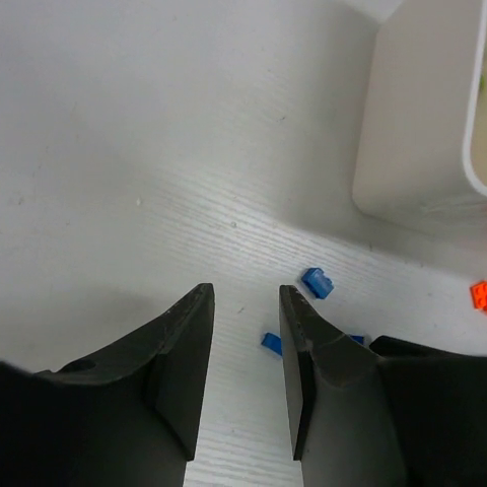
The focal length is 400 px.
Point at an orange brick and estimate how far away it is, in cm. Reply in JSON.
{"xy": [480, 291], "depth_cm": 27.6}
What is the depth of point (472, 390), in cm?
3.2
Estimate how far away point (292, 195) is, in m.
0.23
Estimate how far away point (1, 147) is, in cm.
16.9
